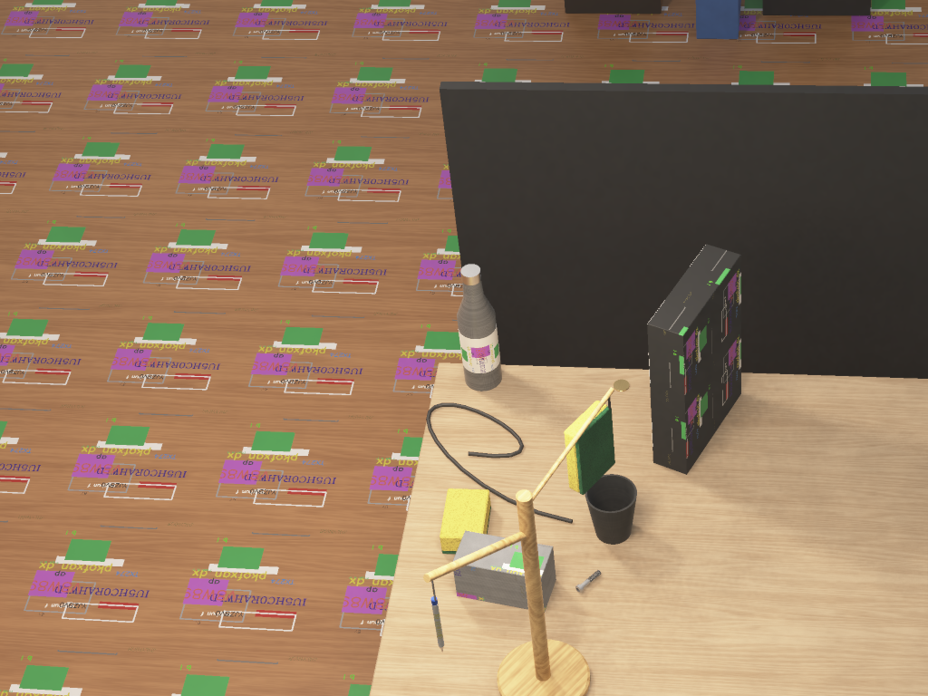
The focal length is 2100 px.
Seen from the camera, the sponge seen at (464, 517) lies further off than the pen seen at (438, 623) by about 0.48m.
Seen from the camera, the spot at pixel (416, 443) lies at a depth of 4.24m.
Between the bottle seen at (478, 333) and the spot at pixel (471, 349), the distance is 0.04m.
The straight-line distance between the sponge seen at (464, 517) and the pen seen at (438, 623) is 0.49m.
